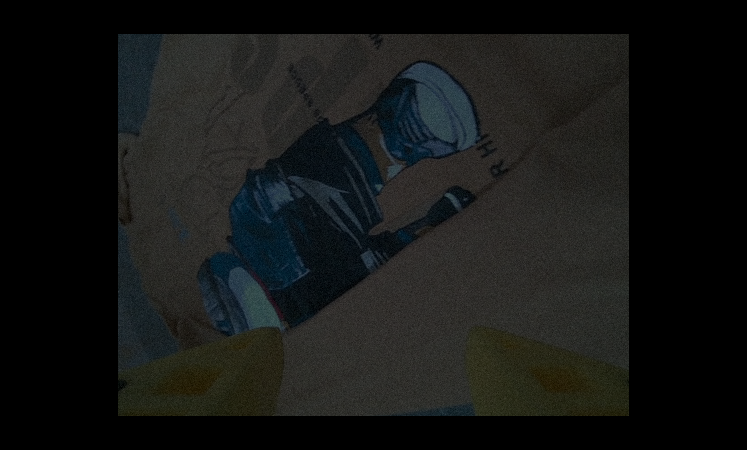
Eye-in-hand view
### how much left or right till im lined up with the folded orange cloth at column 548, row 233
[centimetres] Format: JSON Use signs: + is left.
{"left_cm": -7.6}

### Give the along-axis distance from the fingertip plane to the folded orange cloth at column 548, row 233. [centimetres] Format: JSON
{"value_cm": 6.3}

